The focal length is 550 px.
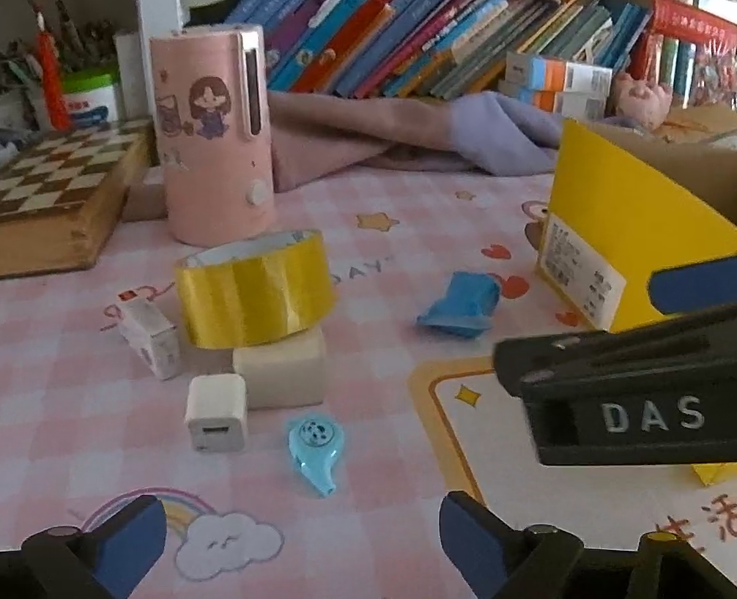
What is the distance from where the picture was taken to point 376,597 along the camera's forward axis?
18.3 centimetres

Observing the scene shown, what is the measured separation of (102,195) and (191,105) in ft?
0.380

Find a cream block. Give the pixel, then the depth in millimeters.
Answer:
(283, 367), 255 millimeters

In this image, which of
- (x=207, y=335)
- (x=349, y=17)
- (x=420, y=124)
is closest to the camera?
(x=207, y=335)

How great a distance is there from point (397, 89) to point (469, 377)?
0.471 meters

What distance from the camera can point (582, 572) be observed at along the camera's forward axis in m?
0.080

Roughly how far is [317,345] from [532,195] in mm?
343

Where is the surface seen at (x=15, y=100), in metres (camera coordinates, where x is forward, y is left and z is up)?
(0.589, 0.457, 0.285)

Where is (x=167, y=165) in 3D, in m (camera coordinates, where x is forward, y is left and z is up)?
(0.370, 0.142, 0.100)

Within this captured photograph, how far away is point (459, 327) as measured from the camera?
31.0cm

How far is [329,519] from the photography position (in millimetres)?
212

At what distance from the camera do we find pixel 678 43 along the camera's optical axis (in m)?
0.705

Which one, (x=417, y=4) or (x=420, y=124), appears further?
(x=417, y=4)

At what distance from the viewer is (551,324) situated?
1.108 ft

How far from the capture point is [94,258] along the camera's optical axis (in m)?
0.372

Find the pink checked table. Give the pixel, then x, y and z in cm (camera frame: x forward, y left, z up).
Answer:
(12, 378), at (26.7, 20.6, -4.1)

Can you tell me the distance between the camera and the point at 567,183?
341mm

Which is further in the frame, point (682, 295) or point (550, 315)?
point (550, 315)

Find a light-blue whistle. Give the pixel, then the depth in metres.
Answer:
[316,452], 0.229 metres

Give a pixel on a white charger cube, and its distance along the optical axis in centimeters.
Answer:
[218,413], 22.7 centimeters

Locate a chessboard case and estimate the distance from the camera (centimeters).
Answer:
[48, 202], 35.9 centimeters

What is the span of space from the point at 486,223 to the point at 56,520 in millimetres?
384

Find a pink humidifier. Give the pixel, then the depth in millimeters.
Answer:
(217, 143), 355 millimeters
